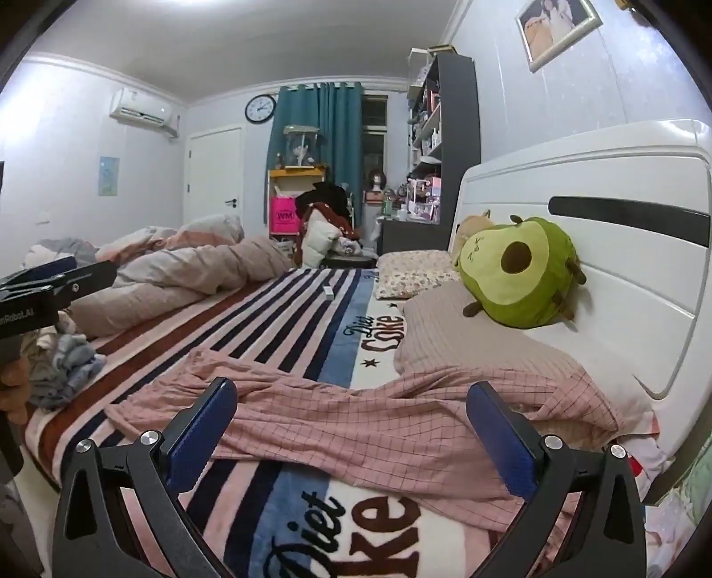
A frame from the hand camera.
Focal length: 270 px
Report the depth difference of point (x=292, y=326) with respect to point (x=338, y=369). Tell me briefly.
Around 0.21 meters deeper.

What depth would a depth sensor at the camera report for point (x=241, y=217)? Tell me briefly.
Somewhere near 3.16 meters.

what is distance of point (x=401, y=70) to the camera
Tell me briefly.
I'd estimate 2.27 meters.

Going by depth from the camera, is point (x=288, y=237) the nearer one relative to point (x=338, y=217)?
no

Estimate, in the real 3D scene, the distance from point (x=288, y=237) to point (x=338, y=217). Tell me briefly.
0.97 meters or so.

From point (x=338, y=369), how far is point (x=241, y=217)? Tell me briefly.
I'd say 3.15 meters.

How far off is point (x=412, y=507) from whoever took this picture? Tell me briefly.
The camera is 0.25 meters from point (x=412, y=507).

